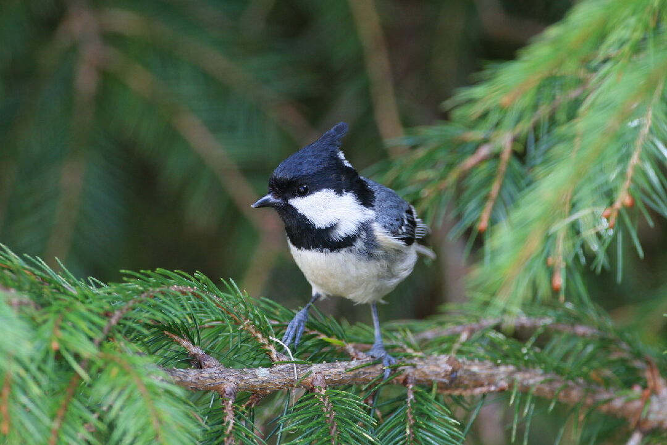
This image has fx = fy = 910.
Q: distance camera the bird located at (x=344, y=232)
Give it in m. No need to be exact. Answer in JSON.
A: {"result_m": 0.34}
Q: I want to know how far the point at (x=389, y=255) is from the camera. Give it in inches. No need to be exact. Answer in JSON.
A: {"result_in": 14}
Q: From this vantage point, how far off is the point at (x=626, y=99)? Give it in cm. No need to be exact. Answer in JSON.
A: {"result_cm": 24}
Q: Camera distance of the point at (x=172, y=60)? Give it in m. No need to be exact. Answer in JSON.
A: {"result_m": 0.38}
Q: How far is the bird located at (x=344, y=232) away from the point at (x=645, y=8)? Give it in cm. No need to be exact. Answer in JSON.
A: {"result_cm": 14}
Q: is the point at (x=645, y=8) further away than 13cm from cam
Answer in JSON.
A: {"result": true}
